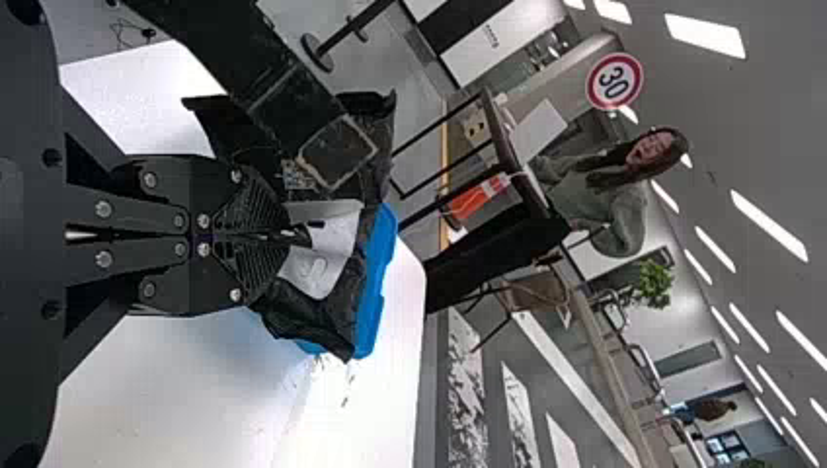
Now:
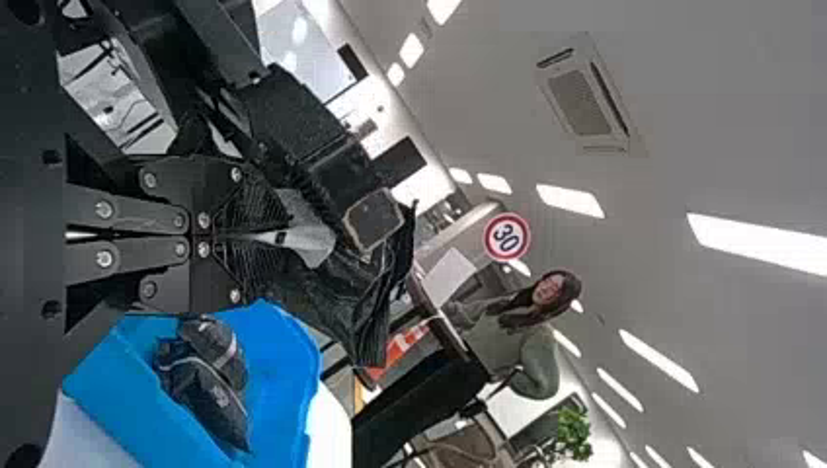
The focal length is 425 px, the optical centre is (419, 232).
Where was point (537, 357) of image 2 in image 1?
[624, 217]
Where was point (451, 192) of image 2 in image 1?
[559, 20]
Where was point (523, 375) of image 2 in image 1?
[609, 232]
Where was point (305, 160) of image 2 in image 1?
moved
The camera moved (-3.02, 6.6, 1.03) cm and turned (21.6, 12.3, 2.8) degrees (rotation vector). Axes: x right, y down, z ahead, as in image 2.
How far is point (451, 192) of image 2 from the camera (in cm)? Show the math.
Same point in image 1: (559, 20)
Lens distortion: small
Corrected for the turn = (559, 20) rotated by (-21.6, -12.3, -2.8) degrees = (448, 197)
Disparity in y = 197 - 192 = 5 px, too small to triangulate
Depth by eye ≈ 748.5 cm
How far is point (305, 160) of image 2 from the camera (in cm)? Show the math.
Same point in image 1: it moved, so can't triangulate
Depth by eye ≈ 15.9 cm
